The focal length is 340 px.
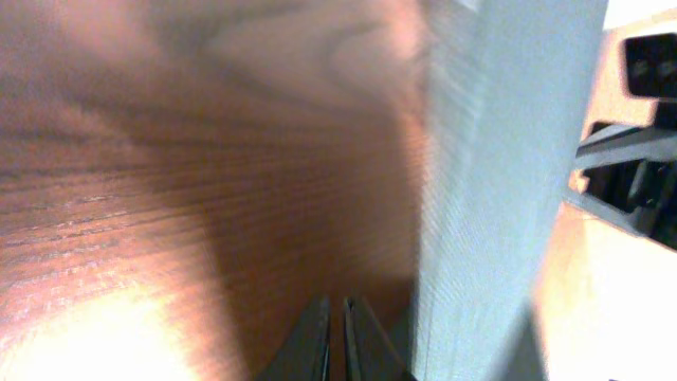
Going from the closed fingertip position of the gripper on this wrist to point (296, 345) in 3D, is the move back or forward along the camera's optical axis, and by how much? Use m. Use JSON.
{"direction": "back", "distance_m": 0.030}

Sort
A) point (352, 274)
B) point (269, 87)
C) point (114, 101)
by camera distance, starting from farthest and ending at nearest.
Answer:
point (352, 274), point (269, 87), point (114, 101)

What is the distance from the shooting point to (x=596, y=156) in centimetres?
21.2

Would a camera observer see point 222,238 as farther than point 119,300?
Yes

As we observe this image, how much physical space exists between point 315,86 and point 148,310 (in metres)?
0.164

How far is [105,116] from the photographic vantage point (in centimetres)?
14.1

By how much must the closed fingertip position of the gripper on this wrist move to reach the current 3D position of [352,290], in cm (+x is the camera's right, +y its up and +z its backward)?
(0.9, -3.4, -13.9)

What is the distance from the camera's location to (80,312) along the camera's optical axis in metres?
0.127

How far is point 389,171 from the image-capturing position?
0.285 meters

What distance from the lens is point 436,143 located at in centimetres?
34.4

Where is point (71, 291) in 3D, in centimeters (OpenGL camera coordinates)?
(-10.0, -3.7, -12.6)

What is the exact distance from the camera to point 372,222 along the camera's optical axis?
0.852 ft

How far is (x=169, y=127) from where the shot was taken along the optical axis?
0.159 m

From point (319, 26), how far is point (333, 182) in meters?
0.112

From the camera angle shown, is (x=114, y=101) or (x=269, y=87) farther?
(x=269, y=87)

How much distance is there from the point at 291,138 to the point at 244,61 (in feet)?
0.165

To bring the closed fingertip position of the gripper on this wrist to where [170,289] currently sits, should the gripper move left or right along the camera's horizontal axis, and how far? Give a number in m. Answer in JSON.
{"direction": "left", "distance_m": 0.074}

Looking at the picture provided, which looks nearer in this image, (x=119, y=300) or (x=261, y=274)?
(x=119, y=300)

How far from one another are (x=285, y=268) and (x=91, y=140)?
11.1 centimetres

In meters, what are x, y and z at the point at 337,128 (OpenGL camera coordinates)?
(-0.002, 0.044, -0.244)

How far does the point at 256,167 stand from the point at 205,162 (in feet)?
0.096

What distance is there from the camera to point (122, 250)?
0.458 ft

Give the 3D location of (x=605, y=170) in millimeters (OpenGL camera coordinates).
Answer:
(174, 13, -223)

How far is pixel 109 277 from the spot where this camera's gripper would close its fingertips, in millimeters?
99

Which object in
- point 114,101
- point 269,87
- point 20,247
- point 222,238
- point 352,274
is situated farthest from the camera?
point 352,274

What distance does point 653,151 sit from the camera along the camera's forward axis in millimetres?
199
